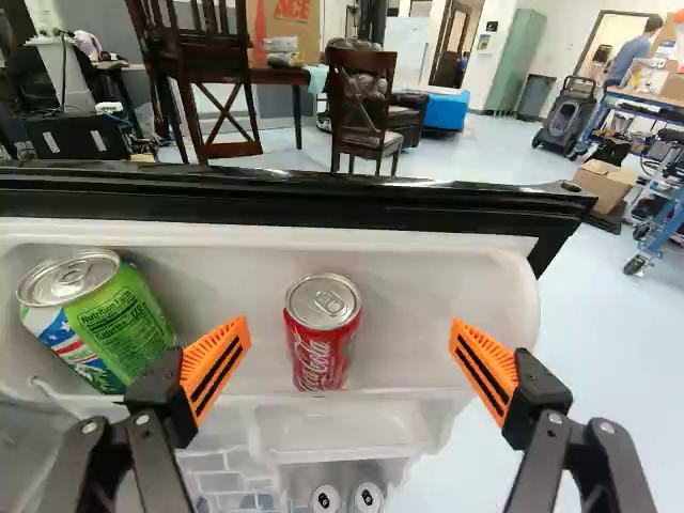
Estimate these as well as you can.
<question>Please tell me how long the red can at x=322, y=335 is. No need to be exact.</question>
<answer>96 mm</answer>
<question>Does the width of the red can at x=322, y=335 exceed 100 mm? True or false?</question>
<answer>False</answer>
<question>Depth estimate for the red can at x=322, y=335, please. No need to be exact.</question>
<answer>167 mm</answer>
